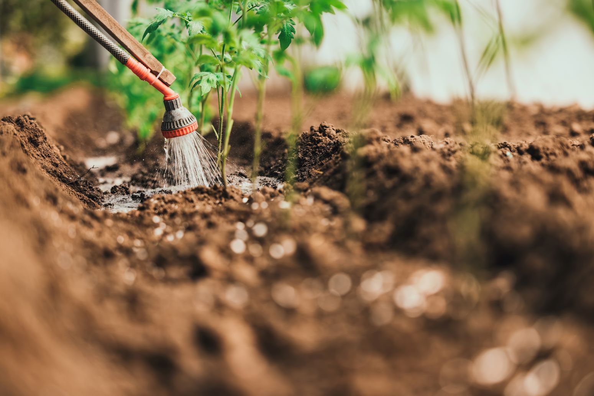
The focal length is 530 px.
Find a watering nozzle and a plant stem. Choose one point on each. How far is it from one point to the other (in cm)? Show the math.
Watering nozzle: pixel (171, 101), depth ≈ 81.9 cm
Plant stem: pixel (260, 114), depth ≈ 73.4 cm
Difference in the image plane ≈ 14.6 cm
Depth difference = 81.9 − 73.4 = 8.5 cm
Straight-line distance = √(difference in the image plane² + depth difference²) = √(14.6² + 8.5²) = 16.9 cm
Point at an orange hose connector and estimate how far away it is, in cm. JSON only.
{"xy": [151, 79], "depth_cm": 81.9}
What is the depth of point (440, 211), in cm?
58.8
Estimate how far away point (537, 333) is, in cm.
49.6
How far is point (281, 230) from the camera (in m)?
0.63
